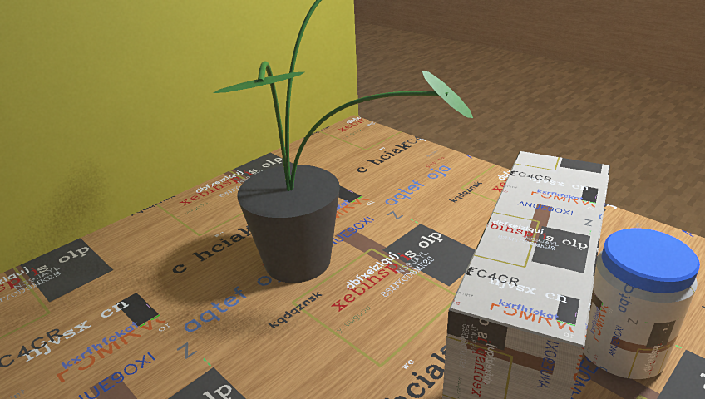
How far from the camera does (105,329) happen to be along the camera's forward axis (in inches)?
20.93

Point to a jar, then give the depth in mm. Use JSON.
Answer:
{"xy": [639, 302], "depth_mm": 407}

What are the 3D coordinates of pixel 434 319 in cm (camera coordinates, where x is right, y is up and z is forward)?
(8.0, -11.8, 52.3)

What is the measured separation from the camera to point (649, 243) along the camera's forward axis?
430 mm

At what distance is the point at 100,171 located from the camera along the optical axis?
2.156 ft

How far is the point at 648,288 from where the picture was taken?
15.80 inches

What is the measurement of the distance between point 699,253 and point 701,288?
0.064m

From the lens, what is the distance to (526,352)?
22.6 cm

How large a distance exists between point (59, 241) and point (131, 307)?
6.70 inches

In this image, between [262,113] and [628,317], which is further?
[262,113]

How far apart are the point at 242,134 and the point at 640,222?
0.546 m

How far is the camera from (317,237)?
0.545 m

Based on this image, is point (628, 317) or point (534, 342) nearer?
point (534, 342)

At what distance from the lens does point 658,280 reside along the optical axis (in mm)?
395

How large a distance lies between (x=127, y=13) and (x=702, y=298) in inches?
27.07

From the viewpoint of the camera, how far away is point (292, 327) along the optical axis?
20.56 inches

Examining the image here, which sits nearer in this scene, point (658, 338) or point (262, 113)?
point (658, 338)

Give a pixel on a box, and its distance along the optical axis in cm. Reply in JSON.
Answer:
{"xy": [529, 285], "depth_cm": 24.3}

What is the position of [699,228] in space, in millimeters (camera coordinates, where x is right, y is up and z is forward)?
(1136, -94, 1749)
